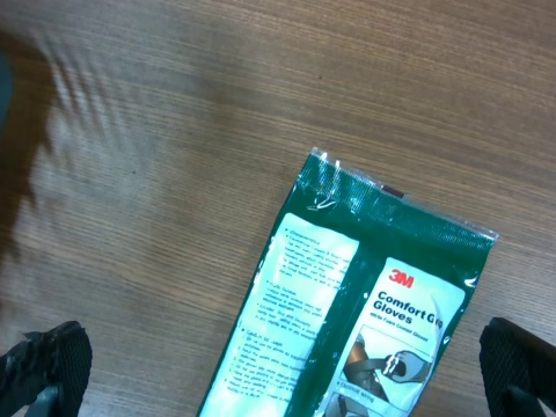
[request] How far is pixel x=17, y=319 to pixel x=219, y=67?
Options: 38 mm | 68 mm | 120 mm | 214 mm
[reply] 214 mm
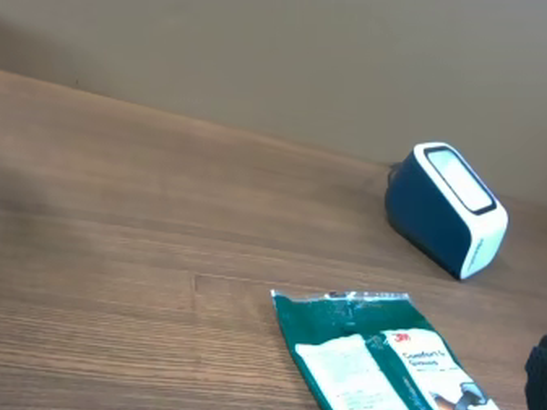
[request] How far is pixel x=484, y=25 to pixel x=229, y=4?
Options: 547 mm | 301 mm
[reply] 301 mm
